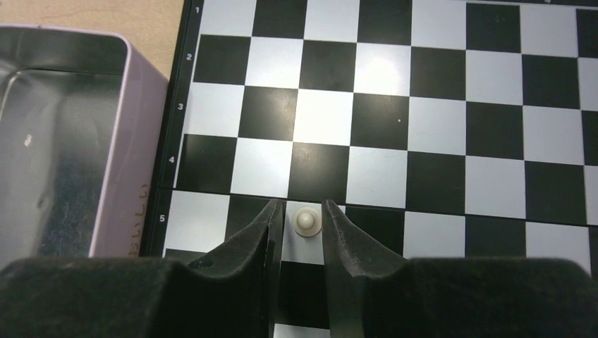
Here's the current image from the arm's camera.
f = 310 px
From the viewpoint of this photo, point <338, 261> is 8.2 cm away.
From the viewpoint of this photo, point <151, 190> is 17.1 cm away.
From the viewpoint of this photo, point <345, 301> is 6.8 cm away.
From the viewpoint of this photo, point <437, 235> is 16.0 cm away.
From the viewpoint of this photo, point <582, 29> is 17.6 cm away.
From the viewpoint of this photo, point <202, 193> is 16.9 cm away.
